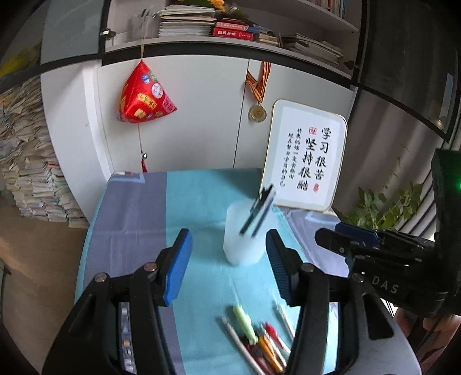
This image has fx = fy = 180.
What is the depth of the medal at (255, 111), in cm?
64.4
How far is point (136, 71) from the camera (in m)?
0.369
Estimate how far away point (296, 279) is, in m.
0.067
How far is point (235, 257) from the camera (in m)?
0.262
